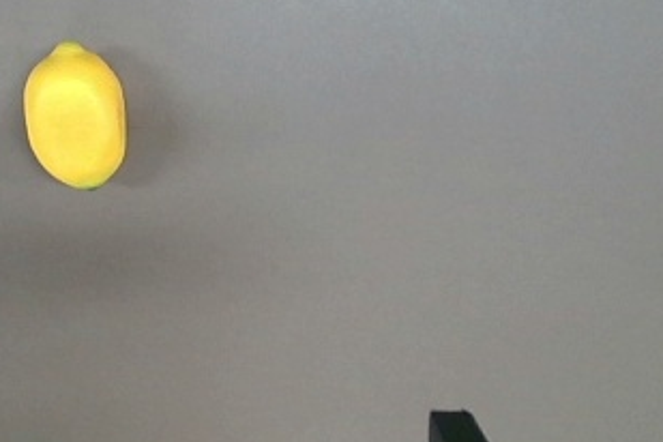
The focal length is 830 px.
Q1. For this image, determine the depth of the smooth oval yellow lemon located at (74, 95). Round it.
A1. 50 cm

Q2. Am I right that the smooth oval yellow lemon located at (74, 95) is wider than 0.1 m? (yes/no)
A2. no

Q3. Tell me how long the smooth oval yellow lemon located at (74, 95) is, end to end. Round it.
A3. 9 cm

